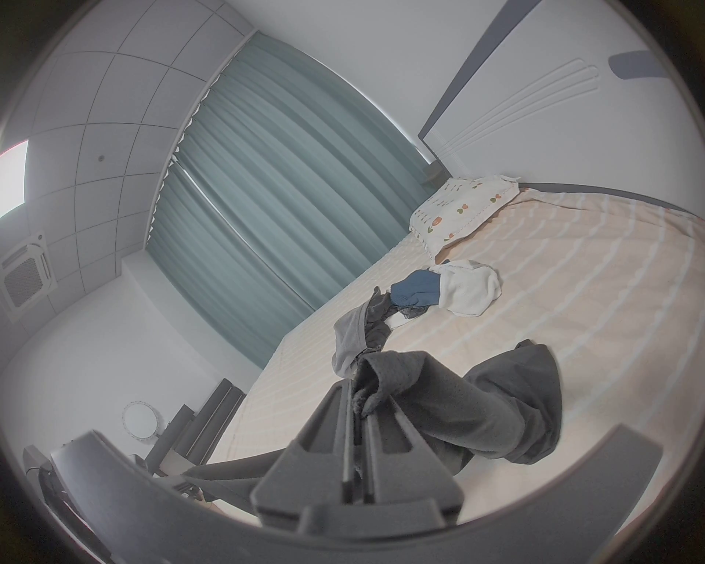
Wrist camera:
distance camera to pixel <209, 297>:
218.8 cm
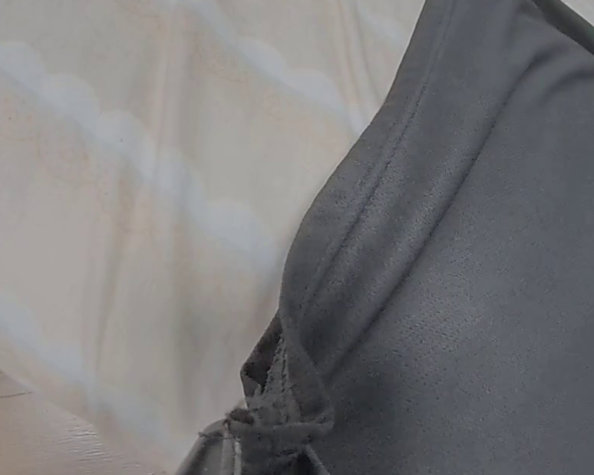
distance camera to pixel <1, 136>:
11.3 cm
